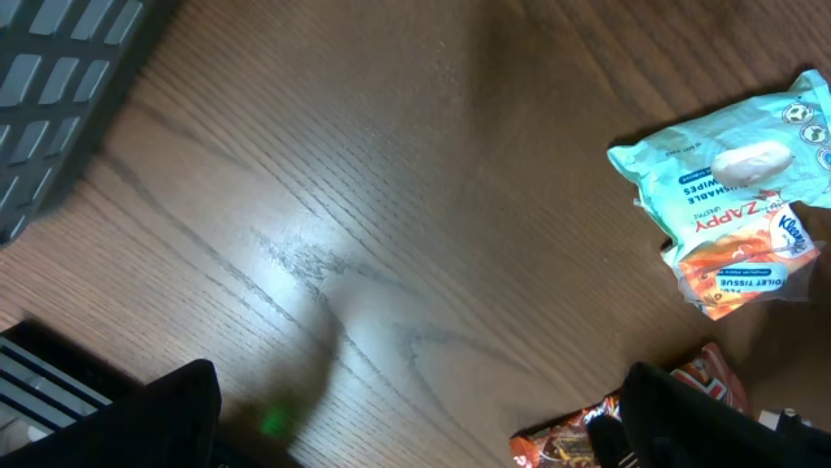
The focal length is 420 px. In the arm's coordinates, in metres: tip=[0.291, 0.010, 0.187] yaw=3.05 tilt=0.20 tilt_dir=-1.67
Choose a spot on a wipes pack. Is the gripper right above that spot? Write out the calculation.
Wipes pack: at (725, 167)
Where the gripper would land: (418, 211)
Gap right in the picture ~ 0.179 m
Gap up in the picture ~ 0.035 m
Picture right, in the arm's axes = (cos(yaw), sin(yaw)) = (cos(3.05), sin(3.05)) = (-0.996, 0.091)
Picture up, in the arm's axes = (-sin(yaw), cos(yaw)) = (-0.091, -0.996)
Move = gap right * picture right + gap up * picture up = 0.179 * (-0.996, 0.091) + 0.035 * (-0.091, -0.996) = (-0.181, -0.019) m
Target = tip + move = (0.291, 0.010) + (-0.181, -0.019) = (0.110, -0.009) m
Distance to move = sqrt((-0.181)**2 + (-0.019)**2) = 0.182 m
Lined up (within 0.02 m)? 0.182 >= 0.02, so no
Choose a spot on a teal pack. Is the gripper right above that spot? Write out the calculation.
Teal pack: at (699, 209)
Where the gripper would land: (418, 211)
Gap right in the picture ~ 0.164 m
Gap up in the picture ~ 0.011 m
Picture right, in the arm's axes = (cos(yaw), sin(yaw)) = (cos(3.05), sin(3.05)) = (-0.996, 0.091)
Picture up, in the arm's axes = (-sin(yaw), cos(yaw)) = (-0.091, -0.996)
Move = gap right * picture right + gap up * picture up = 0.164 * (-0.996, 0.091) + 0.011 * (-0.091, -0.996) = (-0.164, 0.004) m
Target = tip + move = (0.291, 0.010) + (-0.164, 0.004) = (0.127, 0.014) m
Distance to move = sqrt((-0.164)**2 + 0.004**2) = 0.164 m
Lined up (within 0.02 m)? 0.164 >= 0.02, so no
